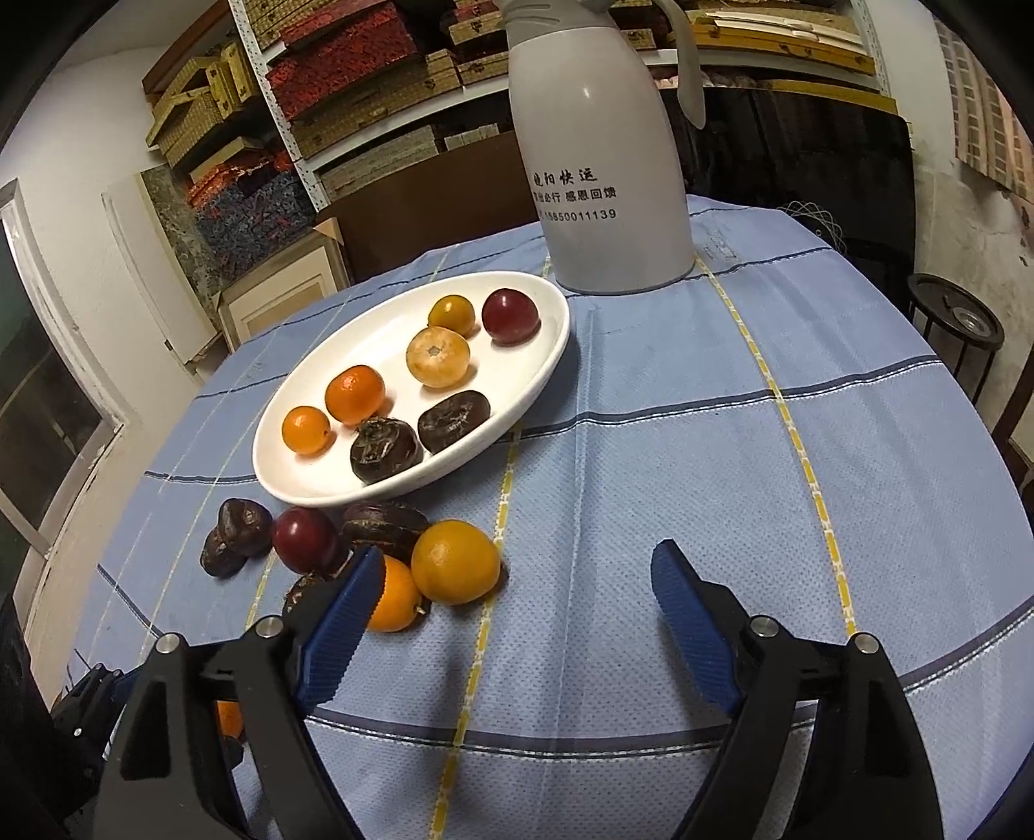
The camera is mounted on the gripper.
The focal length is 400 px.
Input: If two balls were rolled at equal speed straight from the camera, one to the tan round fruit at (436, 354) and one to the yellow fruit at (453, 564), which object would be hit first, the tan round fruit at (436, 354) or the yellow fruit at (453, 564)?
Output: the yellow fruit
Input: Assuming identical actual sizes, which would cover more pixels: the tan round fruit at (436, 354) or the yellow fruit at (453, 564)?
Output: the yellow fruit
